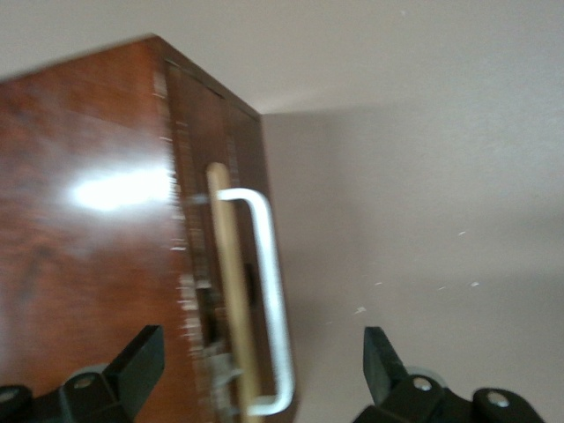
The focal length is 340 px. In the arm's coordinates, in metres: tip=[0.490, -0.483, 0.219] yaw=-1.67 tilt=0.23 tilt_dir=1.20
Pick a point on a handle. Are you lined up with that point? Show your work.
Handle: at (265, 405)
Spot straight below the gripper: (321, 264)
Offset right in the image ≈ -0.021 m
Offset up in the image ≈ -0.072 m
Image right, in the arm's axes = (cos(yaw), sin(yaw)) = (cos(-1.67), sin(-1.67)) = (-0.099, -0.995)
Image up, in the arm's axes = (-sin(yaw), cos(yaw)) = (0.995, -0.099)
Move = offset right × image right + offset up × image up = -0.021 × (-0.099, -0.995) + (-0.072) × (0.995, -0.099) = (-0.070, 0.028) m
New position = tip + move = (0.490, -0.483) + (-0.070, 0.028) = (0.420, -0.455) m
Length of the move = √((-0.070)² + 0.028²) = 0.075 m
Lined up (within 0.02 m)? 0.075 ≥ 0.02, so no
